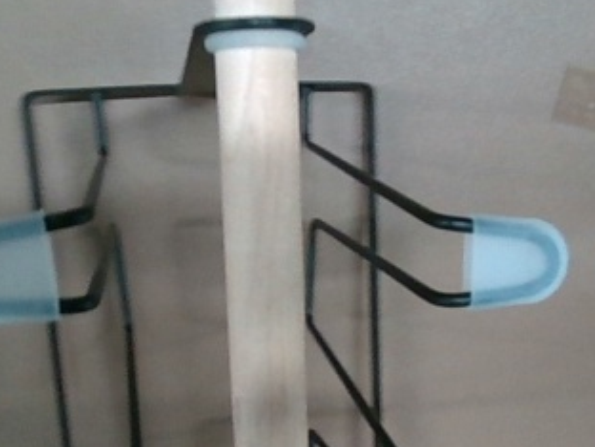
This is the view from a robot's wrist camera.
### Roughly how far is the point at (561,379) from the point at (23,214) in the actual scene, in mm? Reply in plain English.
They're about 250 mm apart.

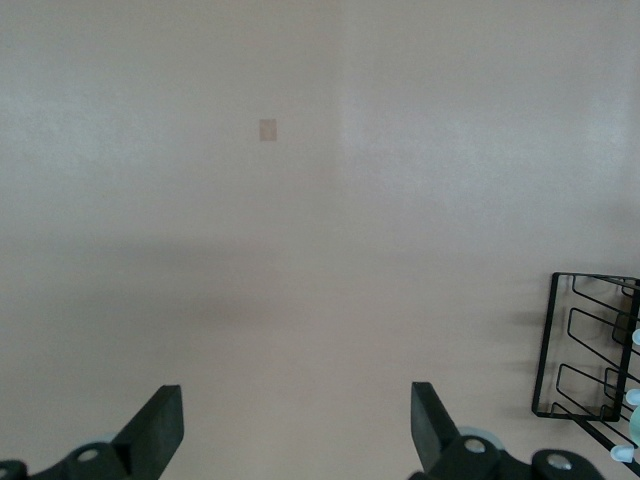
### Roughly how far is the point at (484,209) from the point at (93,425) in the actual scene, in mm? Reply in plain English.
They're about 681 mm apart.

